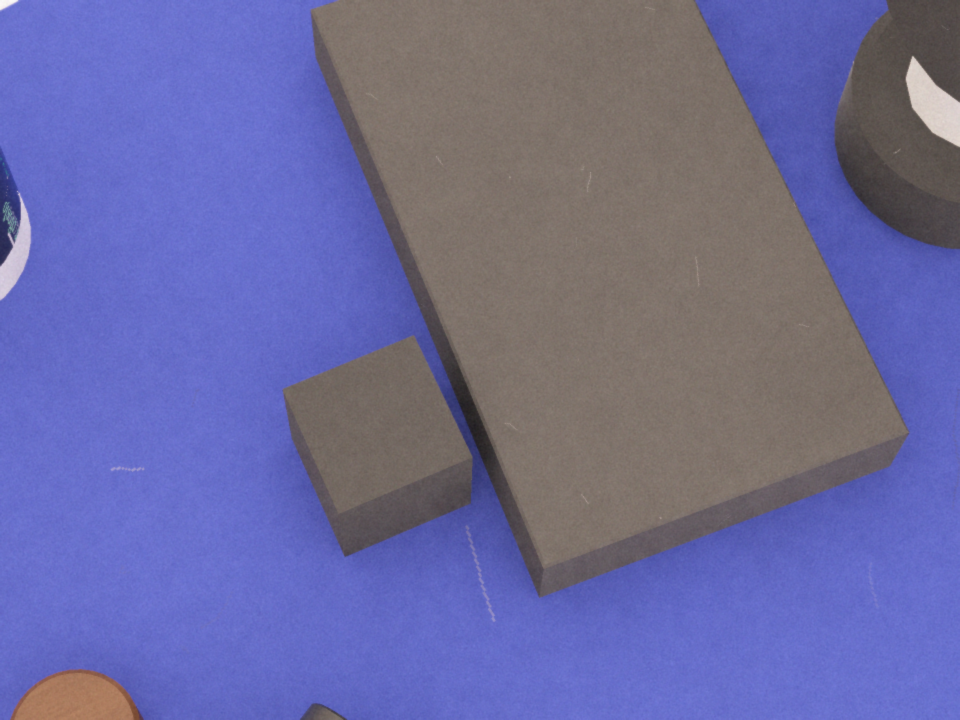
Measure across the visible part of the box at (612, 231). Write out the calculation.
True size ≈ 10.4 cm
Edge pixels: (421, 311), (776, 164)
Size in pixels = √((776 - 421)² + (311 - 164)²) = 384 px
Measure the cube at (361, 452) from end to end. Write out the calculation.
True size ≈ 4.1 cm
Edge pixels: (308, 475), (451, 414)
Size in pixels = √((451 - 308)² + (475 - 414)²) = 155 px
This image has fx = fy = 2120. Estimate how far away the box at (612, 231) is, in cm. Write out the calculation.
Distance = focal length · true size / size in pixels = 2120 · 10.4 / 384 = 57.4 cm
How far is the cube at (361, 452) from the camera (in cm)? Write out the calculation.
Distance = focal length · true size / size in pixels = 2120 · 4.1 / 155 = 56.1 cm
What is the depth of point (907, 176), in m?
0.569
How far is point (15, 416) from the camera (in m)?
0.573
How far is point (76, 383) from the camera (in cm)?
57.7
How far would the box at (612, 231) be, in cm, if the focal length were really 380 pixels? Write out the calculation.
Distance = focal length · true size / size in pixels = 380 · 10.4 / 384 = 10.3 cm
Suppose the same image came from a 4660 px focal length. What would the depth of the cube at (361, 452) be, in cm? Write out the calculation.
Distance = focal length · true size / size in pixels = 4660 · 4.1 / 155 = 123.3 cm
